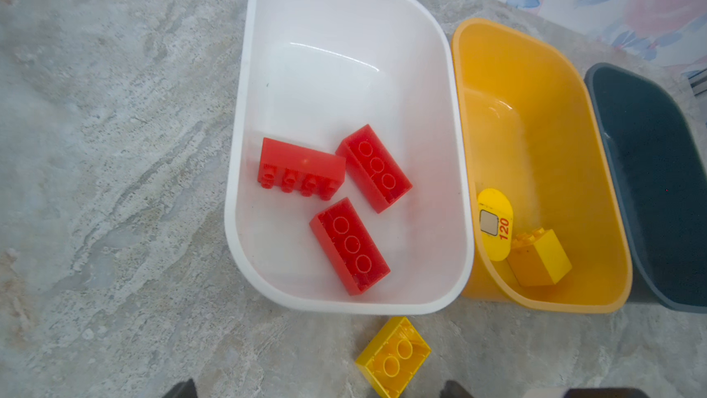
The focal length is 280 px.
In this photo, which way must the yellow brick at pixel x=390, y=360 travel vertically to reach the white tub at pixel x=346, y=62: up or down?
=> up
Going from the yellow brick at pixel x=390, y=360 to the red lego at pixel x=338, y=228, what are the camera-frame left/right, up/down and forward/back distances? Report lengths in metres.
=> 0.038 m left, 0.090 m up and 0.010 m forward
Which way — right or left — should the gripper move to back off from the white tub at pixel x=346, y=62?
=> left
